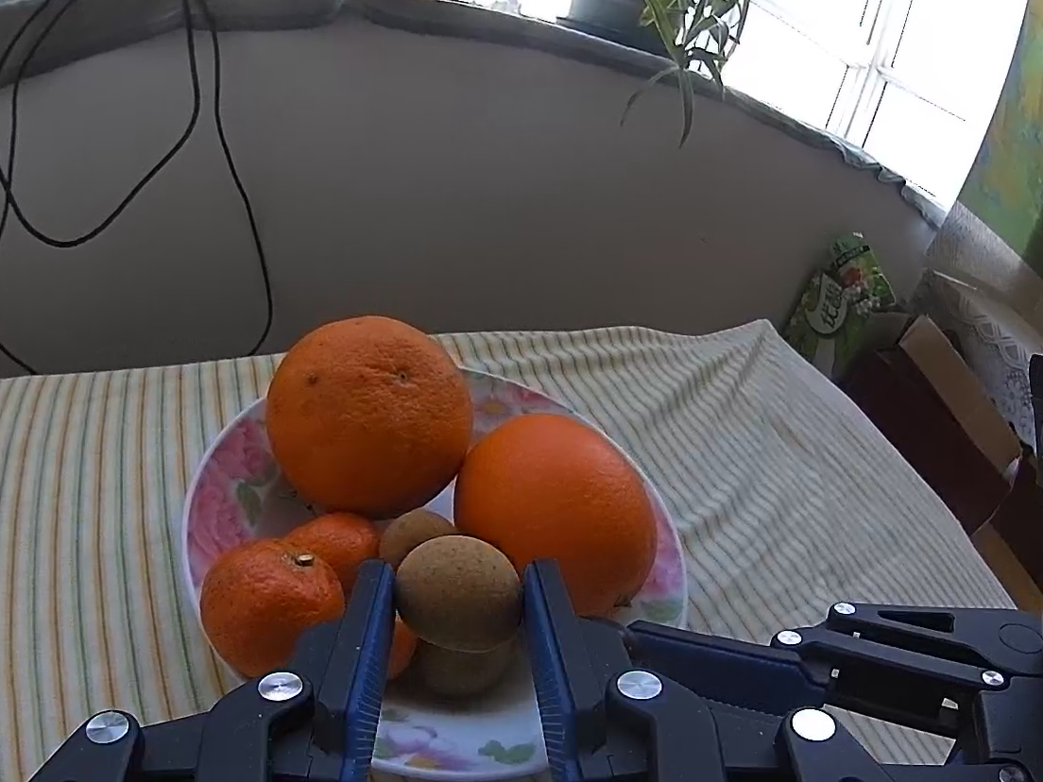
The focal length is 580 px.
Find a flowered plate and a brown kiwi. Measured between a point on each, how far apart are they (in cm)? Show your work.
Flowered plate: pixel (242, 496), depth ~ 19.3 cm
Brown kiwi: pixel (457, 585), depth ~ 11.2 cm
Gap across the image ~ 7.6 cm
Depth gap = 19.3 - 11.2 = 8.1 cm
Total distance = sqrt(gap across the image**2 + depth gap**2) = sqrt(7.6**2 + 8.1**2) = 11.1 cm
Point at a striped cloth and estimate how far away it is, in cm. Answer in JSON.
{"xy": [37, 606], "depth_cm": 15.9}
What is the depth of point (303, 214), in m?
0.432
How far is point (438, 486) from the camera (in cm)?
19.4
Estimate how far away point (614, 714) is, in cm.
7.5
